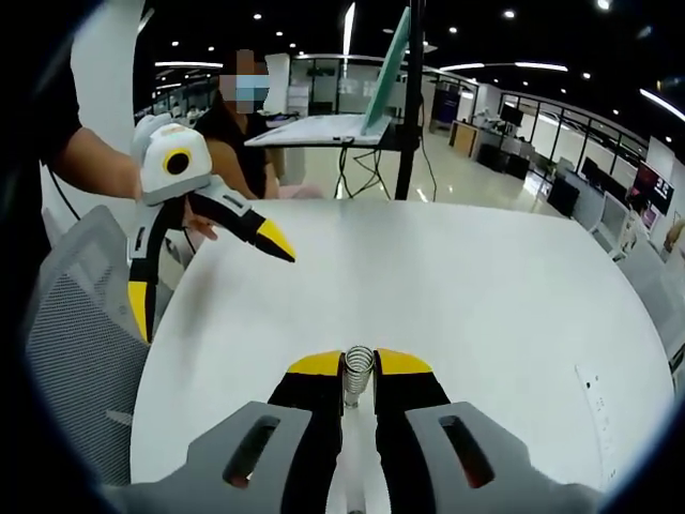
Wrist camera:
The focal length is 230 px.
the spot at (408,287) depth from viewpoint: 29.6cm
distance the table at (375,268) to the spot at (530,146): 559.1cm
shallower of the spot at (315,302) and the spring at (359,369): The spring at (359,369)
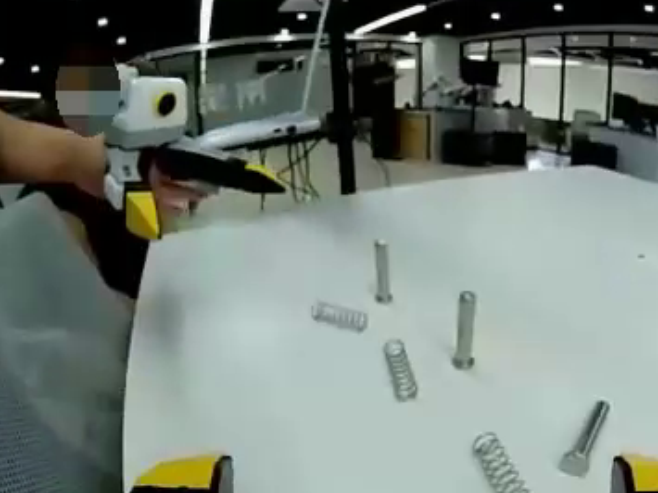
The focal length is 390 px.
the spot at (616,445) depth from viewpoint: 16.3cm
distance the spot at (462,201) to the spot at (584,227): 22.9cm
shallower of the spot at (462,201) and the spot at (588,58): The spot at (462,201)
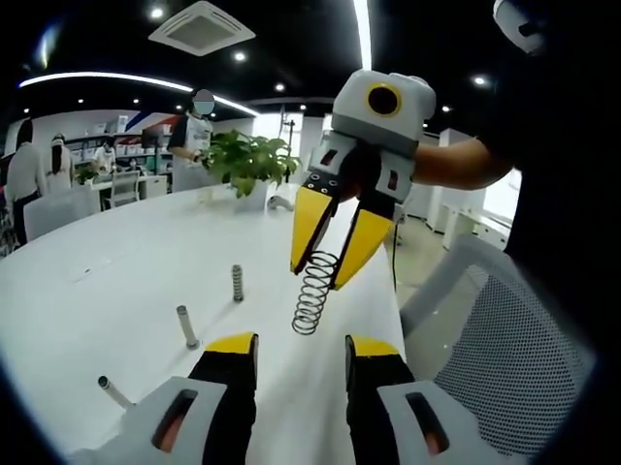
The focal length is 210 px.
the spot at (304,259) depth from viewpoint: 9.9cm
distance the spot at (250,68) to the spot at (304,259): 456.8cm
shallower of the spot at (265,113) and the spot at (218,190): The spot at (218,190)
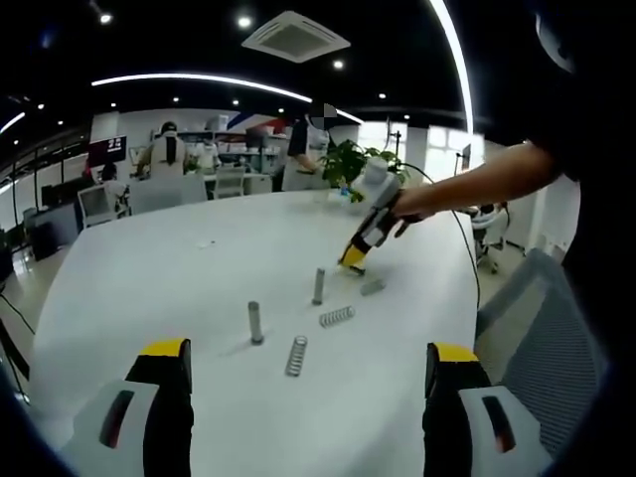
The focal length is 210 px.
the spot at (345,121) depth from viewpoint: 528.2cm
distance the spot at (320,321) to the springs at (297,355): 7.3cm
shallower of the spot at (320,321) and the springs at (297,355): The springs at (297,355)
